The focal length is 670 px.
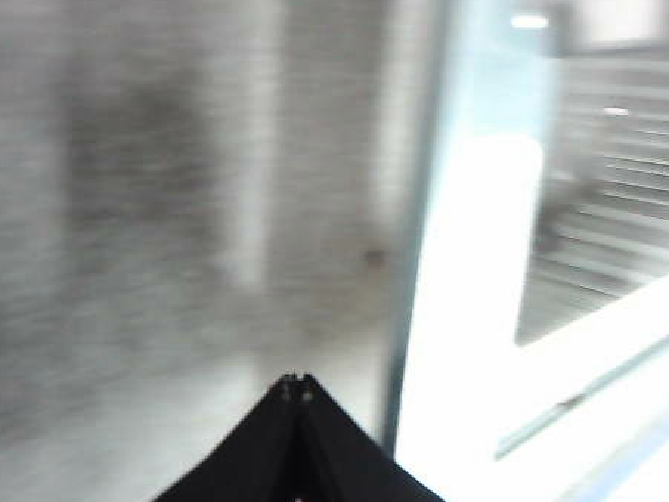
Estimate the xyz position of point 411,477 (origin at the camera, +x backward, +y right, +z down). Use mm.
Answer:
(-89, 10, 30)

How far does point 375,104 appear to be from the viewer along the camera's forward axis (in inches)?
5.86

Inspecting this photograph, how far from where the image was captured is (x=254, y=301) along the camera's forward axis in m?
0.138

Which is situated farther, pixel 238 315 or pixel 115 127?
pixel 238 315

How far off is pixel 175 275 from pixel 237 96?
35 millimetres

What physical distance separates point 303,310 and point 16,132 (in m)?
0.073

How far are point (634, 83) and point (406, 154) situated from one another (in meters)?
0.124

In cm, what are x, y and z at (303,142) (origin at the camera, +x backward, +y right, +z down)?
(-13.6, -0.6, -2.2)

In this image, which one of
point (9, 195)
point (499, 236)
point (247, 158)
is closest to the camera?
point (9, 195)

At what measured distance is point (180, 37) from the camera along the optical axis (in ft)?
0.364

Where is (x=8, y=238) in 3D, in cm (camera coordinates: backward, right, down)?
(-9.8, -4.9, -0.2)

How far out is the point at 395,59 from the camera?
0.150m

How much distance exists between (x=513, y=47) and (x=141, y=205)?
0.347 ft

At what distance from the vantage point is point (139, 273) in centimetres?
11.6

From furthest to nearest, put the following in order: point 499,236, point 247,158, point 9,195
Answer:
point 499,236 → point 247,158 → point 9,195

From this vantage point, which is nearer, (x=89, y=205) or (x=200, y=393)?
(x=89, y=205)

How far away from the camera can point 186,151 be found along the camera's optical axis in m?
0.117

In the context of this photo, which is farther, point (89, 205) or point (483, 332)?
point (483, 332)

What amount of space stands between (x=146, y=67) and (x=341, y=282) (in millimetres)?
69

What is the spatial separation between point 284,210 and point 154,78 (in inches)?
1.55

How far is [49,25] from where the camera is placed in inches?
3.76

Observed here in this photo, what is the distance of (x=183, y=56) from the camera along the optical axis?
112 mm

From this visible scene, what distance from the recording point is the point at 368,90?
0.480 feet
